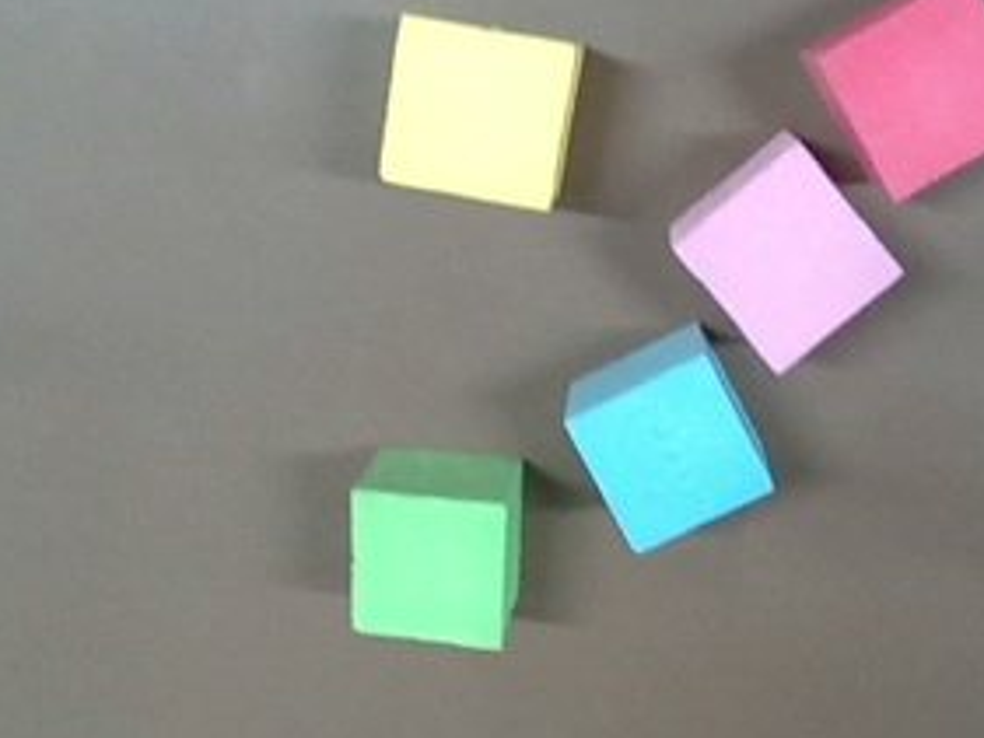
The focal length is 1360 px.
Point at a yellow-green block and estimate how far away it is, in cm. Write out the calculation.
Position in the image: (435, 512)
Endpoints: (431, 643), (439, 454)
Span in the image = √((439 − 431)² + (643 − 454)²) = 189 px
Physical span ≈ 7.6 cm
Depth = focal length × physical span ÷ span in the image = 1360 × 7.6 ÷ 189 = 54.7 cm
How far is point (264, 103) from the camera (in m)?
0.54
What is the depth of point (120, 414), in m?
0.57
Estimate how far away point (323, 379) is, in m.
0.57
